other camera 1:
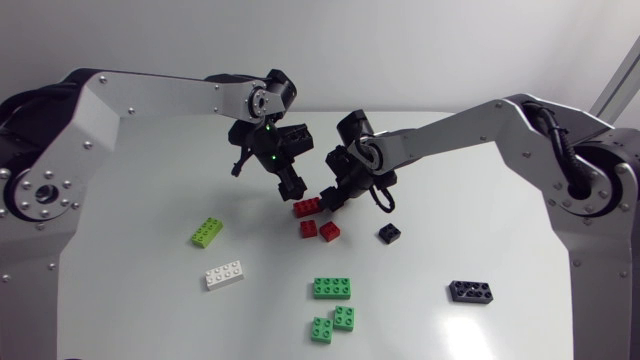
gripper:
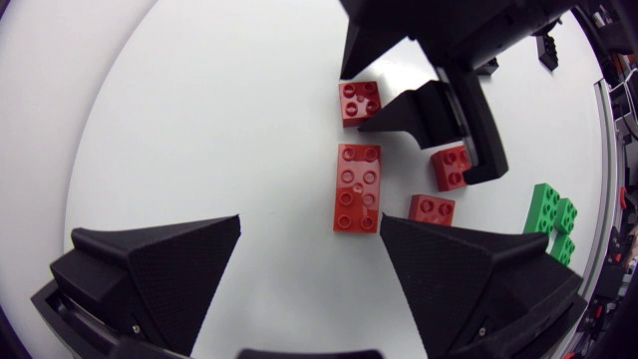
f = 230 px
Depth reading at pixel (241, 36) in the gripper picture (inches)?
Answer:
8.8
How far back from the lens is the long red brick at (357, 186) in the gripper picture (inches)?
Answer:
6.1
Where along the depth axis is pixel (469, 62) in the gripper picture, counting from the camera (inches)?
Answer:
3.2
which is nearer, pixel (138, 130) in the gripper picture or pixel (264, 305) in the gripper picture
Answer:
pixel (264, 305) in the gripper picture
